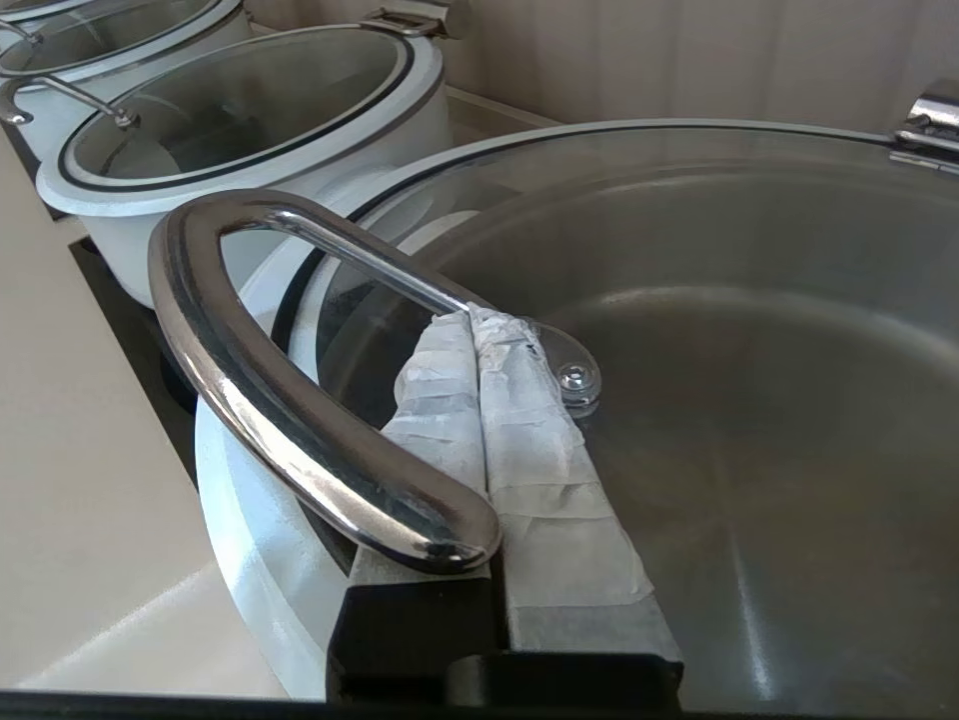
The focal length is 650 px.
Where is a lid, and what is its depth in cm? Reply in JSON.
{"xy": [261, 96], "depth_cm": 57.3}
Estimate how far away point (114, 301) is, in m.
0.564
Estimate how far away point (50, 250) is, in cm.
66.1
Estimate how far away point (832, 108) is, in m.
0.386
